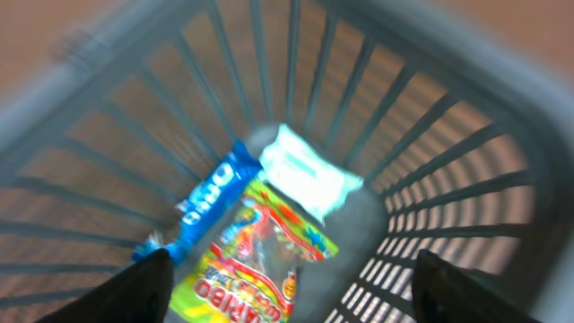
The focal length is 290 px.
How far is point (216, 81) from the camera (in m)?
0.30
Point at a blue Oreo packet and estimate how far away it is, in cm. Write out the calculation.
Position in the image: (218, 191)
Endpoints: (186, 199), (212, 224)
Size in pixels = sqrt((212 - 186)^2 + (224 - 199)^2) = 36 px
True size: about 4.7 cm
Depth = focal length * true size / size in pixels = 290 * 4.7 / 36 = 37.9 cm
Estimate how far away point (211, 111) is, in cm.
32.6
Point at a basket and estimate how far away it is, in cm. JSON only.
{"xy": [419, 107], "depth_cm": 23.5}
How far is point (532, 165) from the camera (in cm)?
17.5
